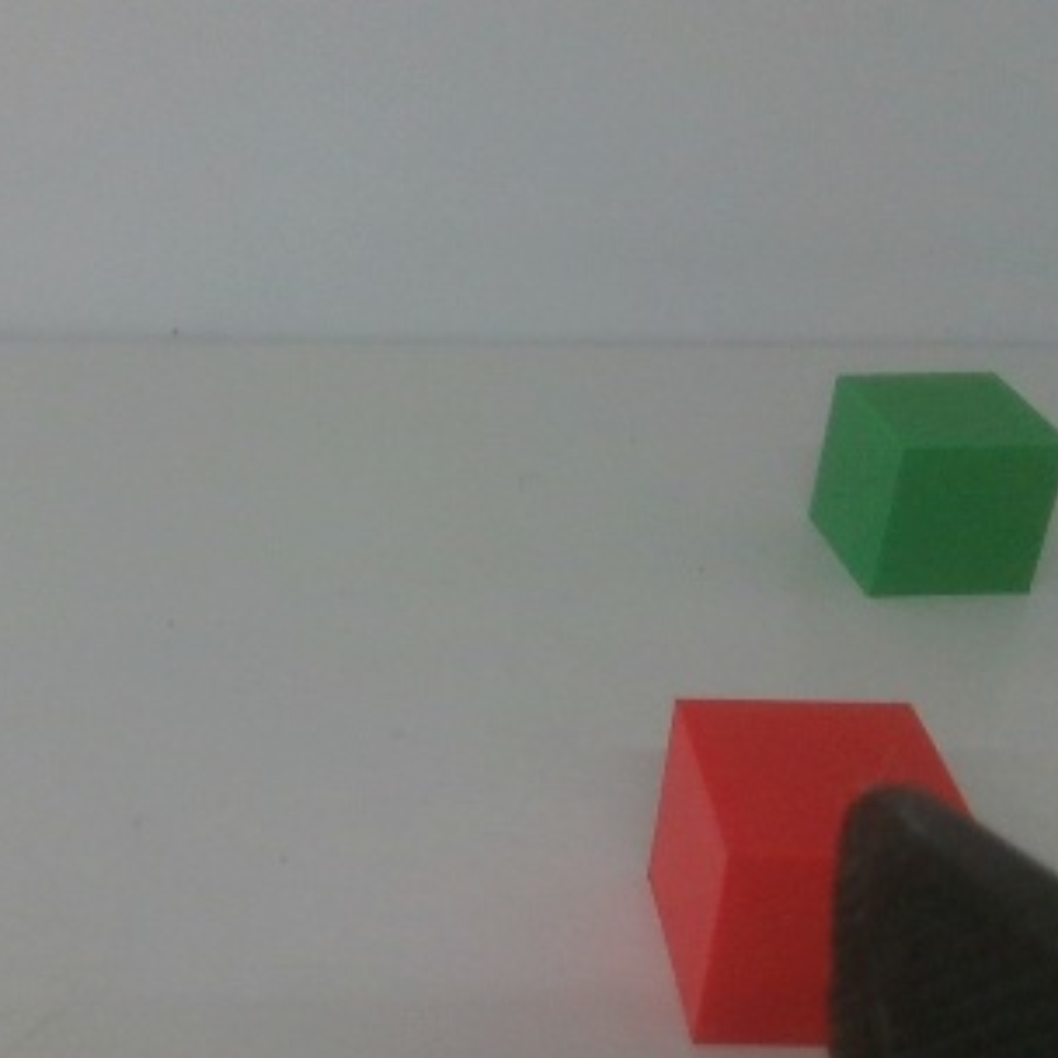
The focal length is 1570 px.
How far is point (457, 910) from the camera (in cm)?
36.3
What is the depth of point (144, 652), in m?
0.46
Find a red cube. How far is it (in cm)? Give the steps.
Location: (770, 760)
Endpoints: (807, 704), (807, 1042)
Size in pixels = 1042 - 704 = 338 px
True size ≈ 6.9 cm
Distance = focal length · true size / size in pixels = 1570 · 6.9 / 338 = 32.1 cm
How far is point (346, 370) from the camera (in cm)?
63.4
